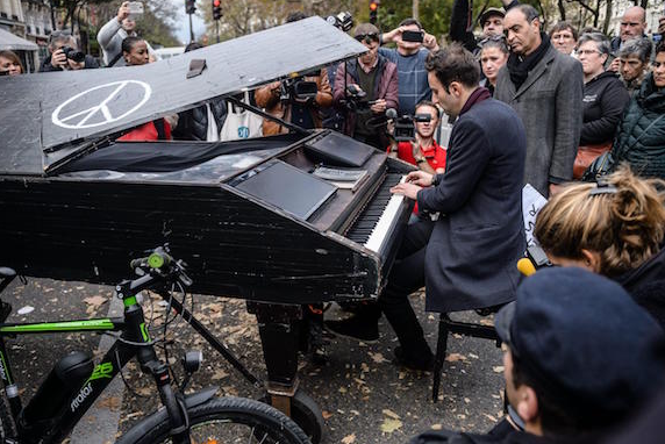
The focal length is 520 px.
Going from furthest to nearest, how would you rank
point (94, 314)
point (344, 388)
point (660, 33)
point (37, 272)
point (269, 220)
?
point (660, 33) > point (94, 314) > point (344, 388) > point (37, 272) > point (269, 220)

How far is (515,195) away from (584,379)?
2205 millimetres

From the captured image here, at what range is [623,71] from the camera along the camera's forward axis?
5.22 m

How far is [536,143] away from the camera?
420 cm

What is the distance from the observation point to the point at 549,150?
13.8ft

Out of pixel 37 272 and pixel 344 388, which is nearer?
pixel 37 272

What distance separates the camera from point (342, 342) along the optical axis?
4.00 metres

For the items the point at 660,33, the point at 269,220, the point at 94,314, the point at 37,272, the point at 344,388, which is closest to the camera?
the point at 269,220

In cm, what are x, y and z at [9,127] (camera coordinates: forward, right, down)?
(301, -188, -55)

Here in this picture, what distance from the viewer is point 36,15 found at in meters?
47.2

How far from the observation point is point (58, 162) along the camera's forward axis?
2604 mm

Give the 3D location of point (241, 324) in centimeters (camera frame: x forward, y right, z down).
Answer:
(434, -76, 86)

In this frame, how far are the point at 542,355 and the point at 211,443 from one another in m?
1.75

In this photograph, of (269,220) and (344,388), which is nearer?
(269,220)

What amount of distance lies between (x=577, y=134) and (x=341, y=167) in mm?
1881

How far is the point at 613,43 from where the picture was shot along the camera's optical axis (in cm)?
854

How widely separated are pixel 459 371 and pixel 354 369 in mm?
740

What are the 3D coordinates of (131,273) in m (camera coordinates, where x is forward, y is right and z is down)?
(2.66, -1.03, 0.26)

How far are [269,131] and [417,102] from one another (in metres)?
1.70

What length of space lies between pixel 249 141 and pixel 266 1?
1390 inches

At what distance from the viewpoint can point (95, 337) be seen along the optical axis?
417 cm

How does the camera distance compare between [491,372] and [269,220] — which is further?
[491,372]

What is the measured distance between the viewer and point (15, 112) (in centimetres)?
315
